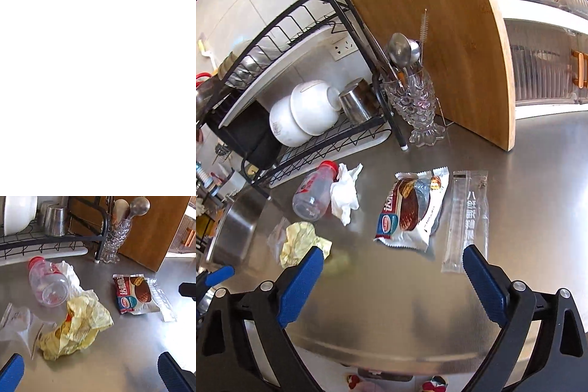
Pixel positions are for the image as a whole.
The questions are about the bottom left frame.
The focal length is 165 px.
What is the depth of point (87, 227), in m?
0.396
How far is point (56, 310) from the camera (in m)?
0.276
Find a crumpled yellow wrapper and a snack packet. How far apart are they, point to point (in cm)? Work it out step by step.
Crumpled yellow wrapper: at (77, 327), depth ≈ 20.2 cm
Snack packet: at (133, 295), depth ≈ 31.5 cm
Difference in the image plane ≈ 11.0 cm
Depth difference = 31.5 − 20.2 = 11.3 cm
Distance = √(difference in the image plane² + depth difference²) = √(11.0² + 11.3²) = 15.8 cm
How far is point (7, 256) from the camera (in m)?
0.298
